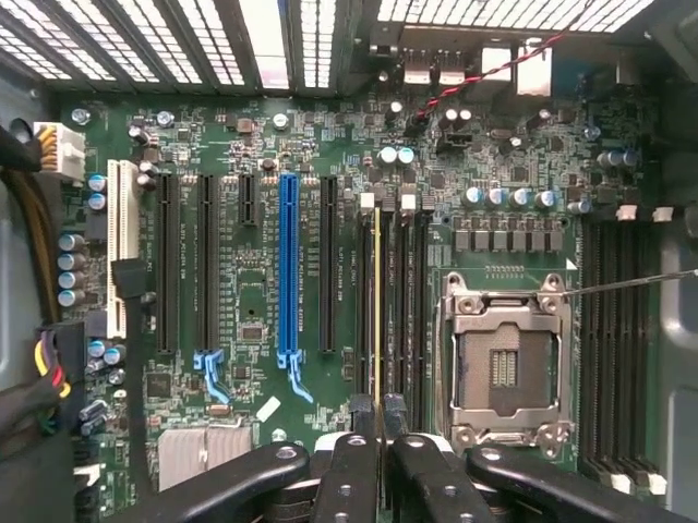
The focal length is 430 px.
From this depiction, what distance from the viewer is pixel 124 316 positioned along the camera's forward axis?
0.662ft

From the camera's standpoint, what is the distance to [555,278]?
0.235 meters

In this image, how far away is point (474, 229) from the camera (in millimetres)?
230

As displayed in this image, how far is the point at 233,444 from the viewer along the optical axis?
216mm

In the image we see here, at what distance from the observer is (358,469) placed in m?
0.095

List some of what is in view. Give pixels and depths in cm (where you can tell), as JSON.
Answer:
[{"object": "ram", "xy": [377, 304]}, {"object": "CPU socket", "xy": [508, 364], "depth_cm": 23.2}]

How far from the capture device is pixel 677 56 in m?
0.187

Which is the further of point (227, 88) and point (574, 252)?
point (574, 252)

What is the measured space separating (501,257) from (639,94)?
0.402 feet

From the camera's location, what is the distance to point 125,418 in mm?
219

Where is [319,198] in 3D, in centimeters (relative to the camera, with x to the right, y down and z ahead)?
(-1.5, -3.6, 22.5)

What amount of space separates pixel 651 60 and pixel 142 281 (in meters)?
0.275

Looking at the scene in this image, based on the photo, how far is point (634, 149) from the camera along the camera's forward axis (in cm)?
23.8

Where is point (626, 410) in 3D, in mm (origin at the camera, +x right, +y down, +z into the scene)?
(154, 80, 235)

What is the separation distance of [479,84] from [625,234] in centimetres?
11.6

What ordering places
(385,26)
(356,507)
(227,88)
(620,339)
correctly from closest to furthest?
(356,507), (385,26), (227,88), (620,339)

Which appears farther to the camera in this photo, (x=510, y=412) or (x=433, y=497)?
(x=510, y=412)

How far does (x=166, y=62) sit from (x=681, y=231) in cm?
27.4
